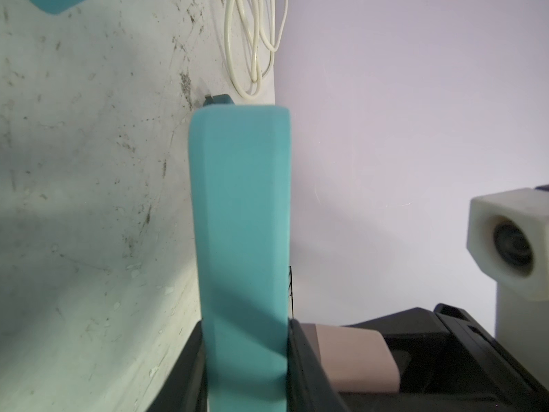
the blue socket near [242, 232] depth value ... 70 millimetres
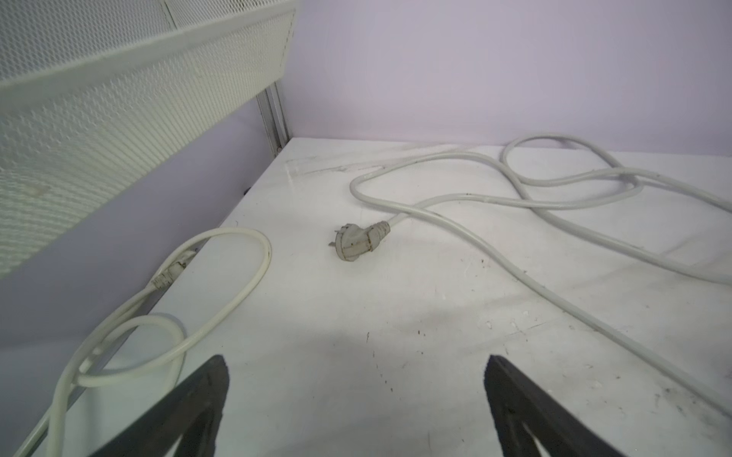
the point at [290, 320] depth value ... 222 millimetres
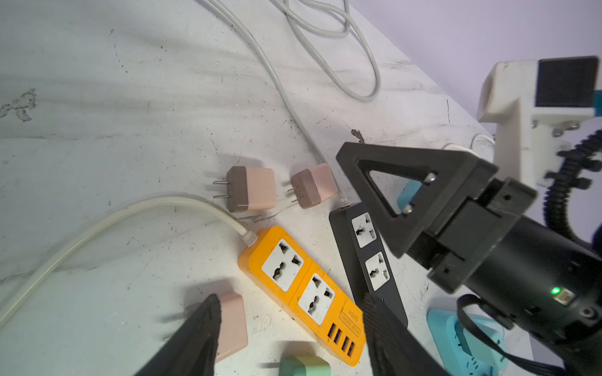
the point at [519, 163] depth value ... 135 millimetres
